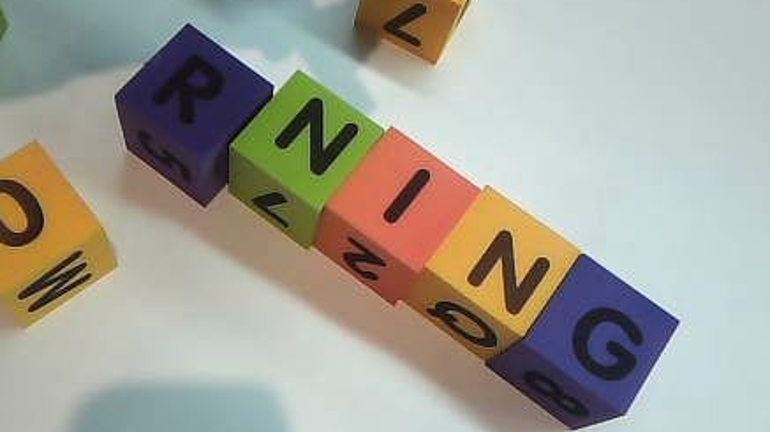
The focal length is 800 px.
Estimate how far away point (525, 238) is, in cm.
33.0
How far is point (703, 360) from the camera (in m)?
0.39
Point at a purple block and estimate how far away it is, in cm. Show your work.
Pixel: (584, 362)
Opposite edges: (541, 313), (640, 386)
Size in the image = √((640 - 541)² + (386 - 313)²) = 123 px
Actual size ≈ 4.8 cm
Distance = focal length × actual size / size in the image = 800 × 4.8 / 123 = 31.2 cm
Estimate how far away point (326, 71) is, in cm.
42.2
